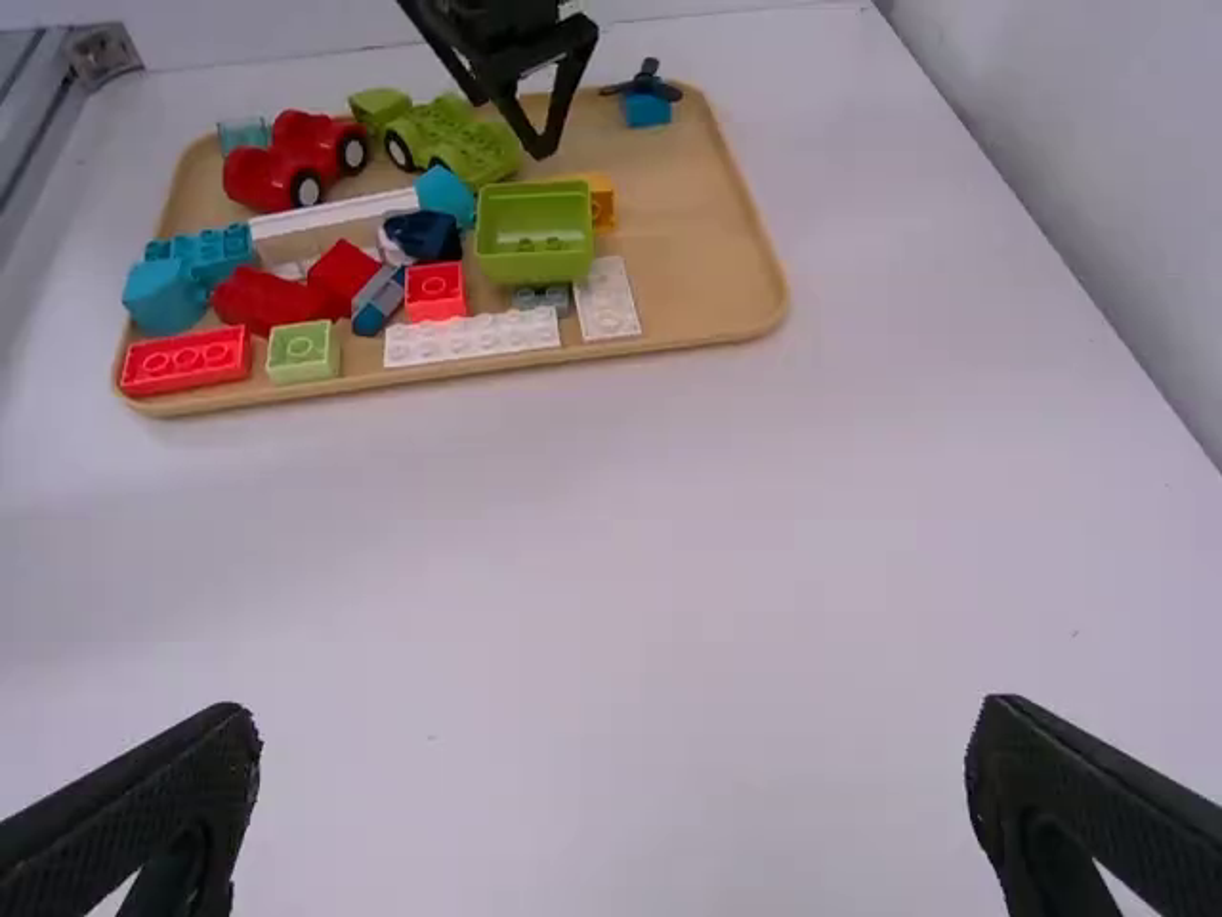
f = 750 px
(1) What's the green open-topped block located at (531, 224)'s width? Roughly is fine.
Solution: 0.07 metres
